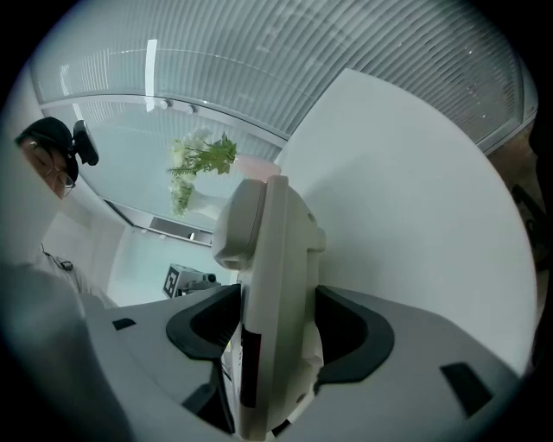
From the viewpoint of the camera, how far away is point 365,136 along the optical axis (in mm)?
109

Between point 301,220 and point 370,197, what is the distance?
0.066 m

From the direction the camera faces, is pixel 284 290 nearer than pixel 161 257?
Yes

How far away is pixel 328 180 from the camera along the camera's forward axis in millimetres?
156

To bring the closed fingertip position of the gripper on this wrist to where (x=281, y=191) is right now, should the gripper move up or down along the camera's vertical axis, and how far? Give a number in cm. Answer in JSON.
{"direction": "up", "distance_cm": 7.3}

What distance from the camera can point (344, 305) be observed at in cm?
6.4

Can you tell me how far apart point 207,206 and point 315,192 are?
34.6cm

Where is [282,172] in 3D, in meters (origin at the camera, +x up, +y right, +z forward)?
(0.119, 0.014, 0.315)

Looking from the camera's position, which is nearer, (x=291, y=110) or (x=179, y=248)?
(x=291, y=110)

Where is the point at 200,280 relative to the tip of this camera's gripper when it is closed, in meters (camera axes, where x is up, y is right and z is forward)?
(-0.067, -0.141, 0.114)

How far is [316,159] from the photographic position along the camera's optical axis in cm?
18.9

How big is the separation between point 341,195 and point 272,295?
11.9 cm

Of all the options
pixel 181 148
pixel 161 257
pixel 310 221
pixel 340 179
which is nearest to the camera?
pixel 310 221

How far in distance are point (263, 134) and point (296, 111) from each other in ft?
0.397

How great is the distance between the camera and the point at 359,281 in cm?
8.9

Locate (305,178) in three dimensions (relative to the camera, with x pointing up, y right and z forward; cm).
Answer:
(6.9, 4.8, 20.9)

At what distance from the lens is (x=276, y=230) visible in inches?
3.08

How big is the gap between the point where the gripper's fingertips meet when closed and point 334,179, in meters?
0.134

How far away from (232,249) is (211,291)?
3.6cm

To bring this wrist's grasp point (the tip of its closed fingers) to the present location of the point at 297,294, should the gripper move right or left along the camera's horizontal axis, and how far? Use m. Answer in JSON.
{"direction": "right", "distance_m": 0.021}

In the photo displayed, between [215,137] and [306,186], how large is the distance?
0.383m

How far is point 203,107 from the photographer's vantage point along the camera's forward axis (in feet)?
0.927

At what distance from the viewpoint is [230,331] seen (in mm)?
79

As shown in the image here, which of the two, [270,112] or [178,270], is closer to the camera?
[178,270]

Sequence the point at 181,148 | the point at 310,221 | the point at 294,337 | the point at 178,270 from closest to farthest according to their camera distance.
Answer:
the point at 294,337
the point at 310,221
the point at 178,270
the point at 181,148

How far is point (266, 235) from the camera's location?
0.077m

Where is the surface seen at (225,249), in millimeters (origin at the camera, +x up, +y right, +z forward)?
(-19, -33, 81)
